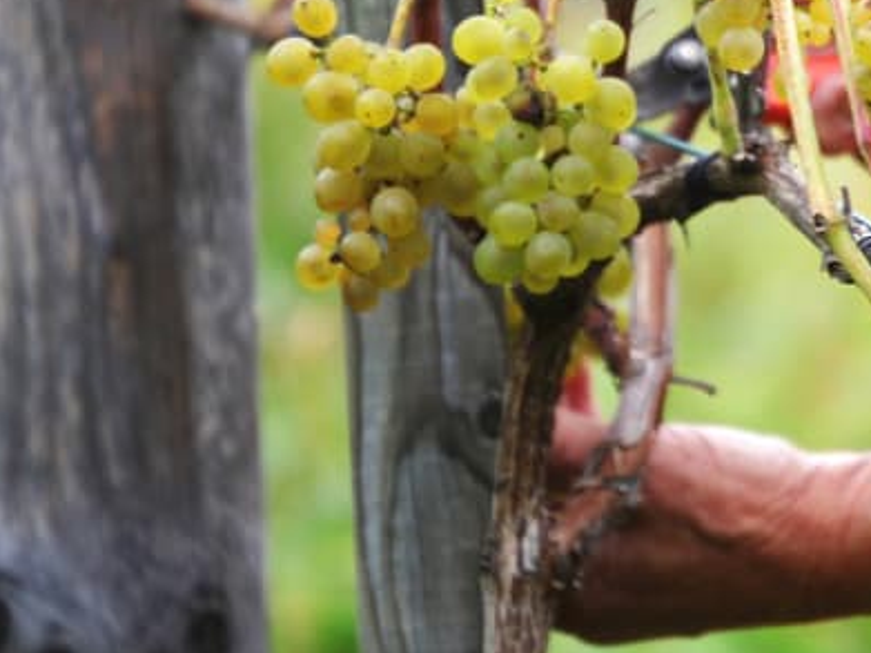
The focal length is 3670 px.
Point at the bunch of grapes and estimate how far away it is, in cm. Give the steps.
Pixel: (462, 148)
Edges: (270, 72), (635, 174)
Apparent span = √((635 − 270)² + (174 − 72)²) = 379 px
Physical span ≈ 14.1 cm
Depth = focal length × physical span / apparent span = 3670 × 14.1 / 379 = 136.5 cm
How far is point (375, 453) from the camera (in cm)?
158.0
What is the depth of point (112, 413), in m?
1.69
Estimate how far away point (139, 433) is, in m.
1.70
